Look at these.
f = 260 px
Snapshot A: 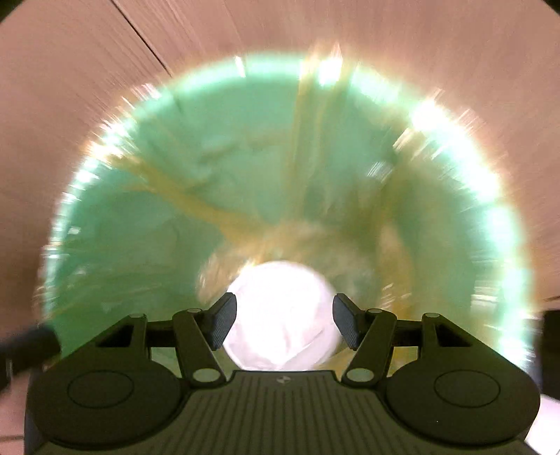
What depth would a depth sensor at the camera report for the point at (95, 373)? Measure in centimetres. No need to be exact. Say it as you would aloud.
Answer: Four centimetres.
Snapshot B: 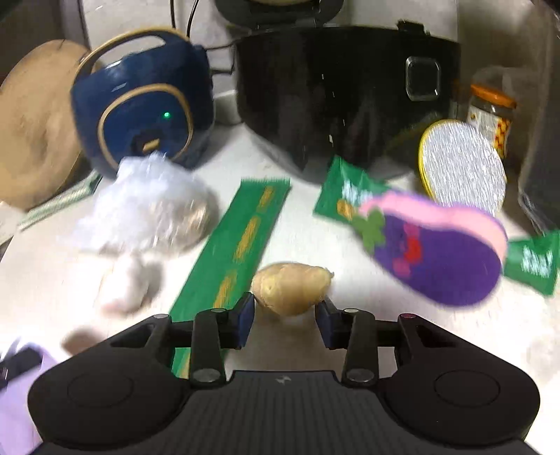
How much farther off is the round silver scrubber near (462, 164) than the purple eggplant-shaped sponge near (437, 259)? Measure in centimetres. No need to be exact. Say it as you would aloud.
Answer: Seven centimetres.
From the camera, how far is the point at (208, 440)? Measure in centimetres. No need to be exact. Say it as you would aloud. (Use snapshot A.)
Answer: Three centimetres.
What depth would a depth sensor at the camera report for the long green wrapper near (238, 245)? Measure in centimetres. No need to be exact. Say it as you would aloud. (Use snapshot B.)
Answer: Twenty-one centimetres.
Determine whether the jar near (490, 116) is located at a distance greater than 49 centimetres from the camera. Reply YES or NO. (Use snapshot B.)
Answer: NO.
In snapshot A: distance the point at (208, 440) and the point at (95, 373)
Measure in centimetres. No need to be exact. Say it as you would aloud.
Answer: Three centimetres.
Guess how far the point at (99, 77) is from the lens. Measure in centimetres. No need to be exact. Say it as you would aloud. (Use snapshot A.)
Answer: Fifteen centimetres.
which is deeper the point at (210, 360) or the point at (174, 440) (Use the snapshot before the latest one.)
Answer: The point at (210, 360).
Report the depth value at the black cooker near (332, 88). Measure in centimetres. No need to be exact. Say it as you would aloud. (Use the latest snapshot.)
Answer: Nineteen centimetres.
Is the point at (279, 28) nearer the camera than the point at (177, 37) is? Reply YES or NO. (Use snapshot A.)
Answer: YES.
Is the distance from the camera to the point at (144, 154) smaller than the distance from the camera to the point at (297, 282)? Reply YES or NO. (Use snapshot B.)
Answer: NO.
